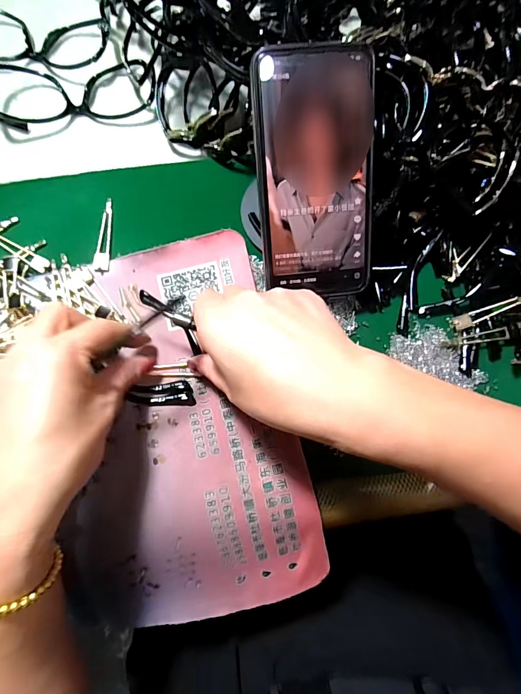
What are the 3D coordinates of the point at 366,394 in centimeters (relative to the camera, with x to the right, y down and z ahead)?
(5.0, 2.2, 18.2)

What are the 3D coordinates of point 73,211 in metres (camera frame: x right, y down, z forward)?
(-0.158, -0.115, 0.325)

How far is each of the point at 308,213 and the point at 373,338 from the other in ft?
0.359

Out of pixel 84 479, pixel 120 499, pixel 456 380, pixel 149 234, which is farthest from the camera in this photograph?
pixel 149 234

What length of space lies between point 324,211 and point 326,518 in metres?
0.219

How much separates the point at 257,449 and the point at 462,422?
14.5 centimetres

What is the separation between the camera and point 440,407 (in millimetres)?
185

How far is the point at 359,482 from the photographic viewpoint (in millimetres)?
281

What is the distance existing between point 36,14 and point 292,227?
353 millimetres

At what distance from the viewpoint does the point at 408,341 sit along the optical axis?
304 millimetres

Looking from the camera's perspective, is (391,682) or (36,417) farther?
(391,682)

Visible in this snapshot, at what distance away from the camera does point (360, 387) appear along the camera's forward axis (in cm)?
18.4

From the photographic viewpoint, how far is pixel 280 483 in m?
0.274

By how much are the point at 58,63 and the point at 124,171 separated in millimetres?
134

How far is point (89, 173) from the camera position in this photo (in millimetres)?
335

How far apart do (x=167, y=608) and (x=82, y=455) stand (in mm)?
161

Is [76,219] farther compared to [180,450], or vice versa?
[76,219]

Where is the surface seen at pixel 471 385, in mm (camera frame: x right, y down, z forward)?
(163, 29, 297)

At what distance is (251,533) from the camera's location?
27.1 centimetres

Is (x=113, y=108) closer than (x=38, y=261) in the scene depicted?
No

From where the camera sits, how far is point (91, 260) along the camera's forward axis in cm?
31.1

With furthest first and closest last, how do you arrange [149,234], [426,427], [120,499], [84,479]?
[149,234] > [120,499] > [84,479] > [426,427]

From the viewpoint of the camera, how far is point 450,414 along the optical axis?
184mm
